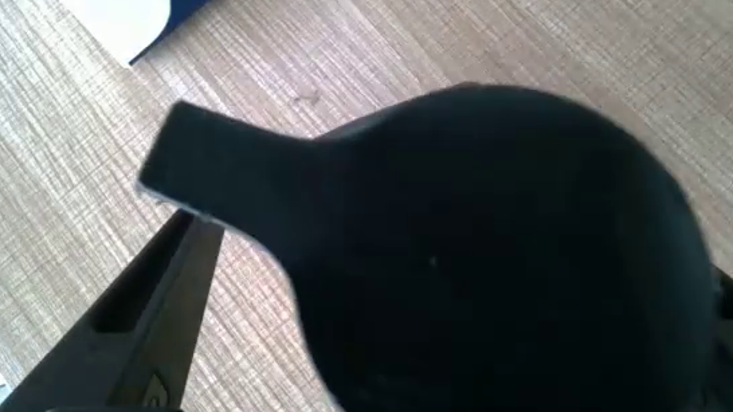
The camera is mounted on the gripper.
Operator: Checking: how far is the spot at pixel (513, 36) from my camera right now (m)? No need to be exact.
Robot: 0.18 m
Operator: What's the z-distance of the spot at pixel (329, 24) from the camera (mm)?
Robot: 190 mm
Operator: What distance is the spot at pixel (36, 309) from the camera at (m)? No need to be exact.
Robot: 0.17 m
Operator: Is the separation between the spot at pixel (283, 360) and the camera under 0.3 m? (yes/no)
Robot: yes
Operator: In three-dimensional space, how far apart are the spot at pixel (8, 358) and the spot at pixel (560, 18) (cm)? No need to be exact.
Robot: 26 cm
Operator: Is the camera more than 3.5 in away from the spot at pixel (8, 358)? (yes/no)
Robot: yes
